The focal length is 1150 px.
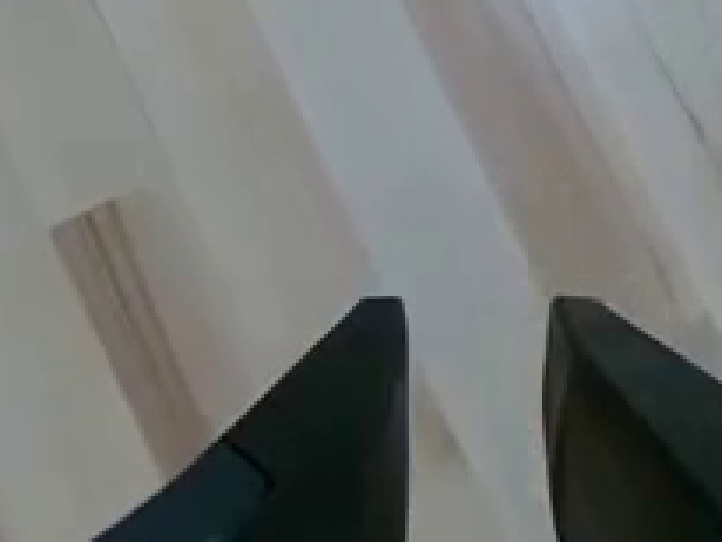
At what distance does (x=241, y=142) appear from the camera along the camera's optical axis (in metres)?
0.360

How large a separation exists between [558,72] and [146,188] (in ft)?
0.438

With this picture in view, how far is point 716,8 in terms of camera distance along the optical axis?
35.5 centimetres

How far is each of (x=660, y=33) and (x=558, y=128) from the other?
44 mm

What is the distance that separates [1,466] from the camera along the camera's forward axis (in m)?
0.363

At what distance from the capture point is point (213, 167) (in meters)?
0.360

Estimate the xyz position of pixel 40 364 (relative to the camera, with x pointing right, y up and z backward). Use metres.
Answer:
(-0.099, -0.028, -0.363)

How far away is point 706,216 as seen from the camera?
0.356 m

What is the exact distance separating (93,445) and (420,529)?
103mm

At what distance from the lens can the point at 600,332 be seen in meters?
0.101

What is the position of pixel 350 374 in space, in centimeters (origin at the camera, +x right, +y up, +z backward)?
(-0.1, -0.8, -8.8)

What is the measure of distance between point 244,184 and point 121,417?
3.18 inches

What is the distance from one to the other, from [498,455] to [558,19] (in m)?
0.136

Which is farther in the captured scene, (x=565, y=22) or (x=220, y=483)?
(x=565, y=22)

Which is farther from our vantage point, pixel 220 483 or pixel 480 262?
pixel 480 262

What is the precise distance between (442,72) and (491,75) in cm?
1.5

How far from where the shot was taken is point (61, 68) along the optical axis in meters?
0.361

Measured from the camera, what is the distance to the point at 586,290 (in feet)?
1.173

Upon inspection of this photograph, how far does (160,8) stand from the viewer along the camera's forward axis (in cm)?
36.0

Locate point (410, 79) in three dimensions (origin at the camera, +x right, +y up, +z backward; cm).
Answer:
(1.6, 6.0, -35.8)
